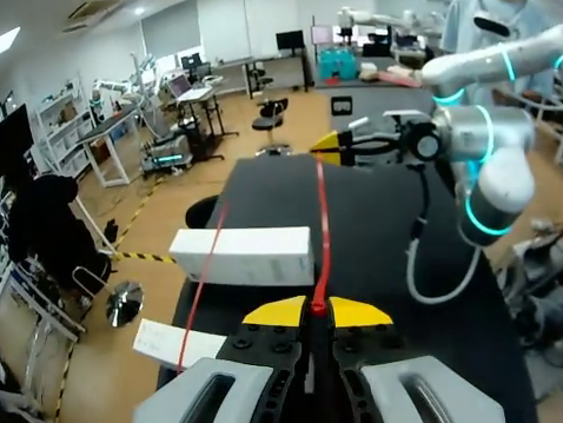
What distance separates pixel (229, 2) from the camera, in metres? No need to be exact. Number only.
3.6

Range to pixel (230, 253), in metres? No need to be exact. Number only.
0.4

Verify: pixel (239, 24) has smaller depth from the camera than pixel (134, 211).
No.

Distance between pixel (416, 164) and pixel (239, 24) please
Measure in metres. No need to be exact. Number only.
5.2

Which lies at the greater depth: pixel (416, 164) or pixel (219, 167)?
pixel (219, 167)

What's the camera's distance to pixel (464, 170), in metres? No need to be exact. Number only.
0.4

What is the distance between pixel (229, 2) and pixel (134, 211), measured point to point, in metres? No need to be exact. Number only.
4.3

